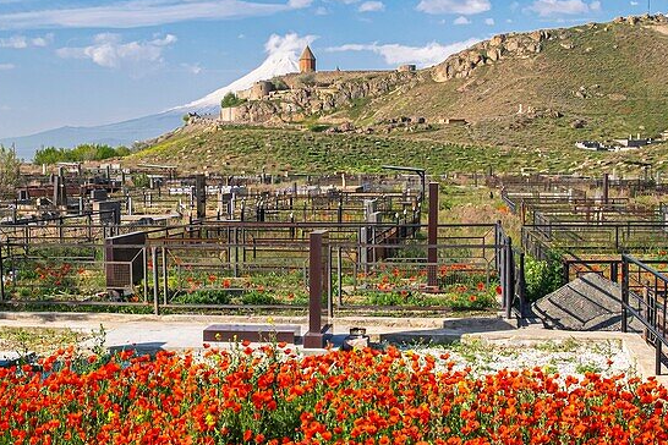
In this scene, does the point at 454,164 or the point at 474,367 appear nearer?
the point at 474,367

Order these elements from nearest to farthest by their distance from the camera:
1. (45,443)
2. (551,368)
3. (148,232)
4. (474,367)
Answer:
(45,443) → (551,368) → (474,367) → (148,232)

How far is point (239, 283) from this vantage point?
16112 mm

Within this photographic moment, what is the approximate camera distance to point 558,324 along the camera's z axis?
12.8 m

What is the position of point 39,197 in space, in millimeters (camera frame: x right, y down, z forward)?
(-13456, -1146, 38742)

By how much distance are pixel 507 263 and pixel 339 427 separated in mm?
7766

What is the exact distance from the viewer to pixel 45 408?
6.06 m

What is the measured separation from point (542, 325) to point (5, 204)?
89.5ft

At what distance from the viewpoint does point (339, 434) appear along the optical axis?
19.7 ft

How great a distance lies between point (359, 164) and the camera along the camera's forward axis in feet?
252

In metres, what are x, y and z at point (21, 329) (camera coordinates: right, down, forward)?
(-4.56, 1.56, 12.28)

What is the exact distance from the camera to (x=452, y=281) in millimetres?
16790

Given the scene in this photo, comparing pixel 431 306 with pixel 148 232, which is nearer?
pixel 431 306

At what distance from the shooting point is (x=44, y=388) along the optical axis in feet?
21.6

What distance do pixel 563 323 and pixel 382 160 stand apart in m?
65.9

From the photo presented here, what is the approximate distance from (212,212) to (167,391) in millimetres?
26704

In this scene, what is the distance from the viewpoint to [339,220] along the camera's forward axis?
24768 mm

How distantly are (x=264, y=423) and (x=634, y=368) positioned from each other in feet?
16.1

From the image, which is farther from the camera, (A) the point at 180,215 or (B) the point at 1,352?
(A) the point at 180,215

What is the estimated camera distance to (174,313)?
13806 millimetres

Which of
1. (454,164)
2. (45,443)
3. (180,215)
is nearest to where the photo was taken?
(45,443)

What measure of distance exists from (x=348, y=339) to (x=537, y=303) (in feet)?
12.9

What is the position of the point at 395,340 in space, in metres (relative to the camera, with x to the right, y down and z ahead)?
(0.81, 1.58, 11.60)
